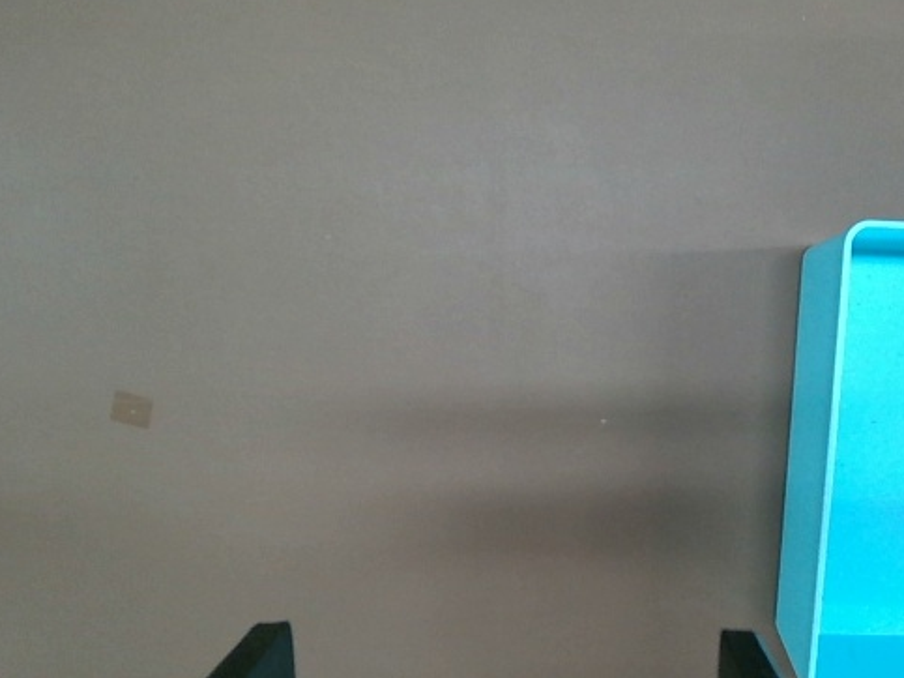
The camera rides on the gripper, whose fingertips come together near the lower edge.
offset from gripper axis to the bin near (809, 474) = Right 0.182 m; down 0.040 m
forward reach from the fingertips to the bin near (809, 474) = 0.320 m
